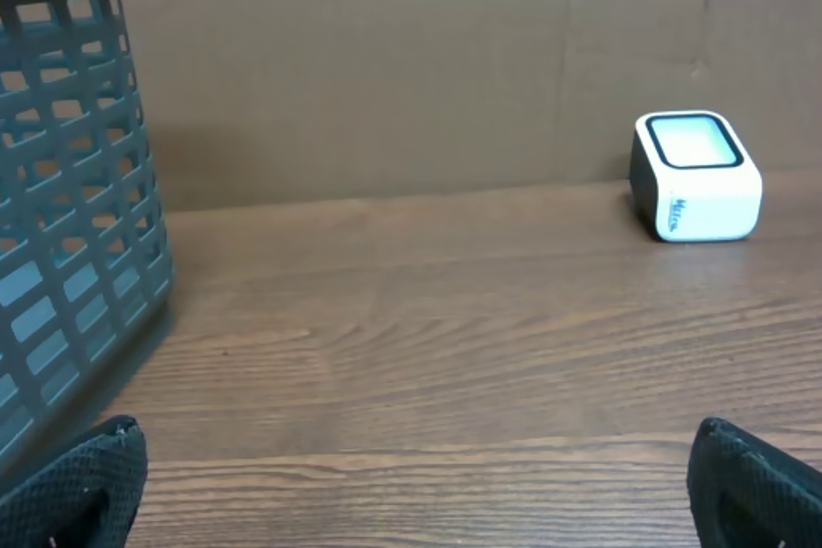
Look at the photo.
**Question:** How far should the end effector advance along its axis to be level with the grey plastic basket at <35, 259>? Tell me briefly.
**Answer:** Around 16.5cm forward.

**Question:** Relative to the hand, does the grey plastic basket at <35, 259> fall on the left or right? Tell me briefly.
**Answer:** Confirmed: left.

